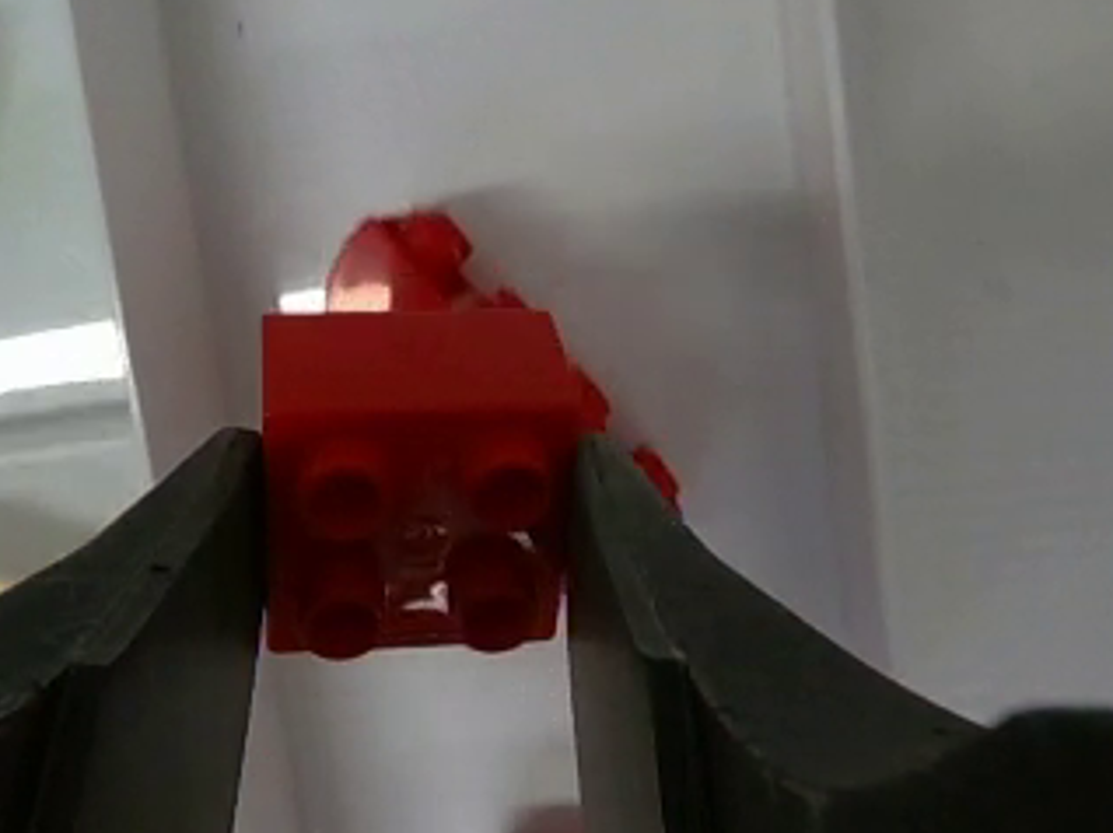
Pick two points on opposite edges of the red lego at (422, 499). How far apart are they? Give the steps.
Real size ≈ 3.5 cm
Opposite edges: (419, 314), (425, 643)
Size in pixels = √((425 − 419)² + (643 − 314)²) = 329 px
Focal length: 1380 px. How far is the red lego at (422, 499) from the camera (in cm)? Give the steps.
Distance = focal length × real size ÷ size in pixels = 1380 × 3.5 ÷ 329 = 14.7 cm
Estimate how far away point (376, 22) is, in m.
0.21
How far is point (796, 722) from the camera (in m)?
0.07
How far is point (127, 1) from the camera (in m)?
0.20
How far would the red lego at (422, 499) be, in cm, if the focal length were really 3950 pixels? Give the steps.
Distance = focal length × real size ÷ size in pixels = 3950 × 3.5 ÷ 329 = 42.0 cm
